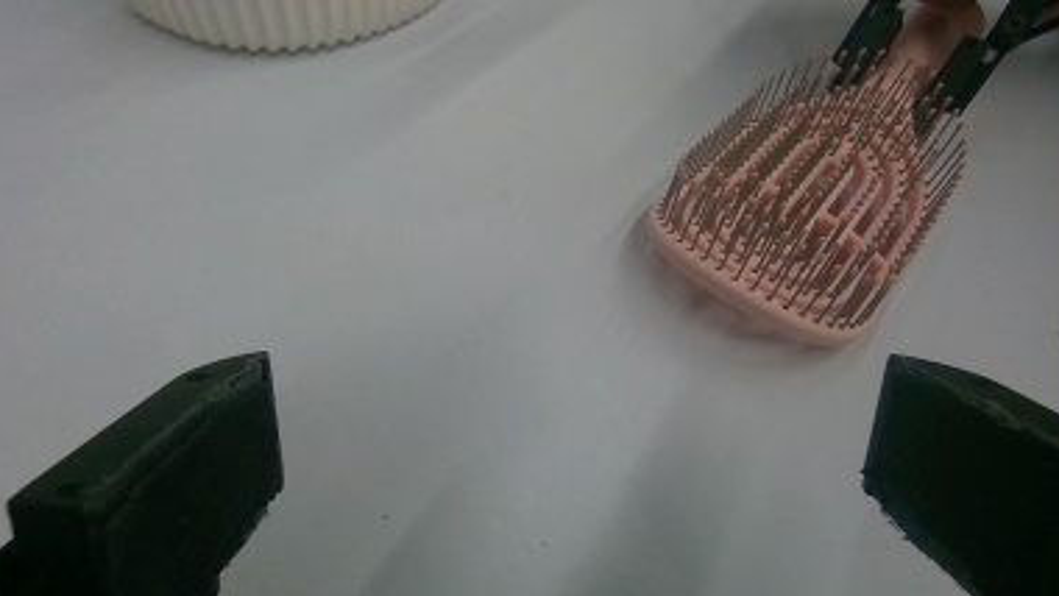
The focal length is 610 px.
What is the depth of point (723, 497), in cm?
14.7
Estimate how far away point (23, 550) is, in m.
0.054
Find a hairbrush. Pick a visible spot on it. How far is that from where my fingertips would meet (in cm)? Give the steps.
Where the fingertips would meet: at (570, 374), depth ≈ 11.4 cm
Hairbrush: at (798, 207), depth ≈ 18.9 cm
Ahead = object depth - fingertip depth = 18.9 - 11.4 = 7.5 cm
Right of the fingertips ≈ 7.8 cm
Down from the fingertips ≈ -4.7 cm
Total distance = sqrt(ahead^2 + right^2 + down^2) = sqrt(7.5^2 + 7.8^2 + (-4.7)^2) = 11.8 cm
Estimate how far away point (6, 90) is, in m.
0.203
